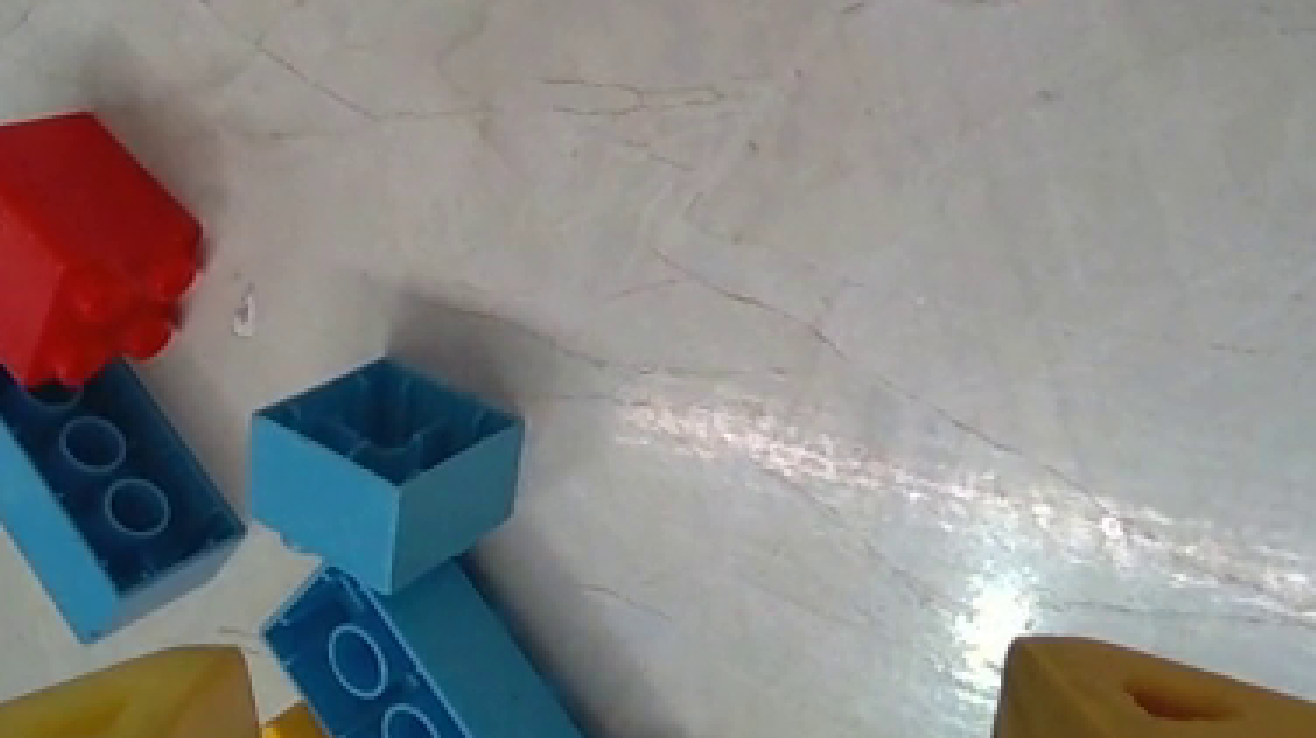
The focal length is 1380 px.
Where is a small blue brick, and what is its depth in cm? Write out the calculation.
Pixel: (390, 470)
Opposite edges: (264, 412), (492, 526)
Apparent size = sqrt((492 - 264)**2 + (526 - 412)**2) = 255 px
Real size ~ 4.2 cm
Depth = focal length * real size / apparent size = 1380 * 4.2 / 255 = 22.7 cm
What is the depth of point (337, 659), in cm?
23.4
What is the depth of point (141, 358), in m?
0.270
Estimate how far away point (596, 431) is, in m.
0.222
